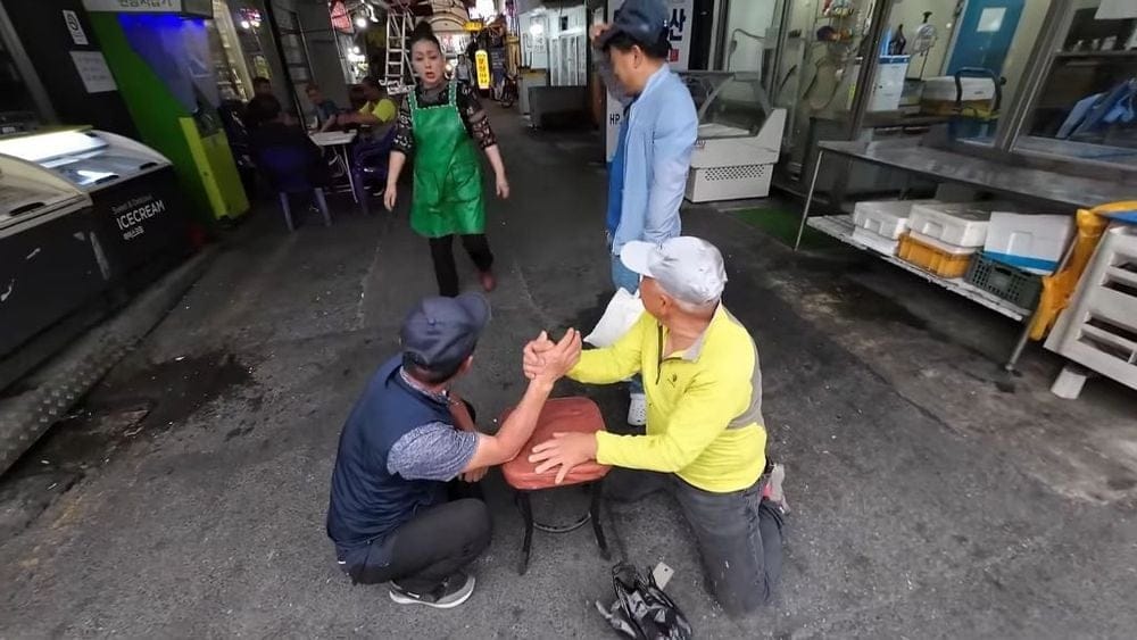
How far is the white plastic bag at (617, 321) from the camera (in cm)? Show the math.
Endpoints: (637, 290), (598, 347)
True size ≈ 30.3 cm
Size in pixels = √((637 − 598)² + (347 − 290)²) = 69 px
Focal length ≈ 490 px
Distance from the camera = focal length × true size ÷ size in pixels = 490 × 30.3 ÷ 69 = 215.2 cm
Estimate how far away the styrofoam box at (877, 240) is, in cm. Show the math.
Endpoints: (851, 234), (896, 250)
True size ≈ 34.1 cm
Size in pixels = √((896 − 851)² + (250 − 234)²) = 48 px
Distance from the camera = focal length × true size ÷ size in pixels = 490 × 34.1 ÷ 48 = 348.1 cm
